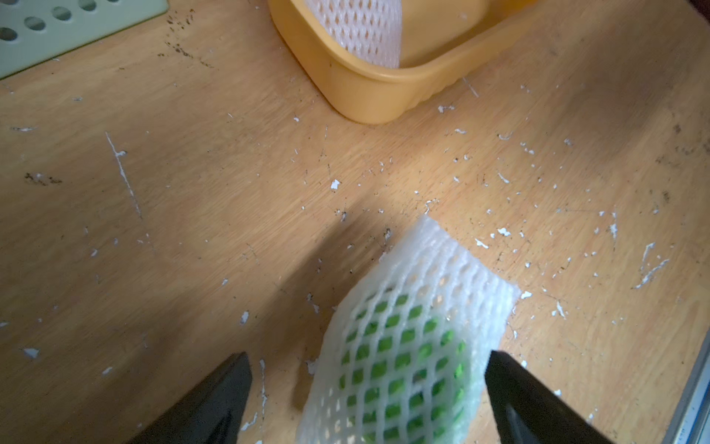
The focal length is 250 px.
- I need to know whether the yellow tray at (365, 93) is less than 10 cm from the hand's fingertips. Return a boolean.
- false
